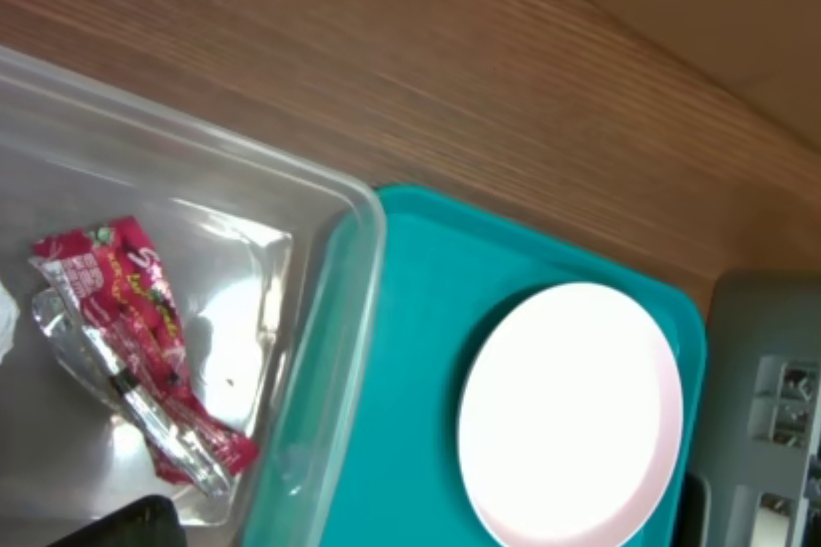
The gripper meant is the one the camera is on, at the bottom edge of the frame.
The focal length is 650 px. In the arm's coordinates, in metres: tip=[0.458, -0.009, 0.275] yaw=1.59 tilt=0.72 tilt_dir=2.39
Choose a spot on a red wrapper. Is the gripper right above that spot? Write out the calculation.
Red wrapper: at (100, 260)
Going straight down, the gripper lands at: (208, 380)
Gap right in the image: about -0.050 m
Gap up in the image: about 0.057 m
Image right, in the arm's axes = (cos(yaw), sin(yaw)) = (cos(1.59), sin(1.59)) = (-0.019, 1.000)
Image up, in the arm's axes = (-sin(yaw), cos(yaw)) = (-1.000, -0.019)
Move = gap right * image right + gap up * image up = -0.050 * (-0.019, 1.000) + 0.057 * (-1.000, -0.019) = (-0.056, -0.051) m
New position = tip + move = (0.458, -0.009) + (-0.056, -0.051) = (0.402, -0.060) m
Length of the move = sqrt((-0.056)^2 + (-0.051)^2) = 0.076 m
Lined up (within 0.02 m)? 0.076 >= 0.02, so no
